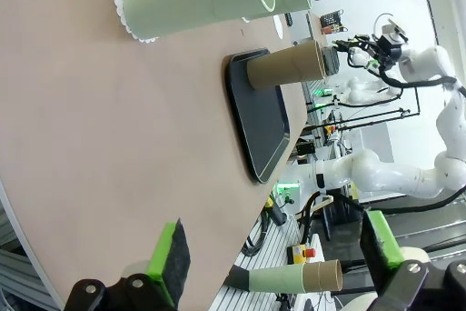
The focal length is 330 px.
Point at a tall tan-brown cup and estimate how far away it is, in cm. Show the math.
Pixel: (295, 64)
Edge pixels: (247, 71), (322, 59)
Apparent span = sqrt((322 - 247)**2 + (71 - 59)**2) = 76 px
True span ~ 15.8 cm
Distance = focal length * true span / apparent span = 330 * 15.8 / 76 = 68.6 cm
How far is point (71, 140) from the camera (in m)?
0.235
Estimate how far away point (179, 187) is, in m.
0.381
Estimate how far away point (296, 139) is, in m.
1.084
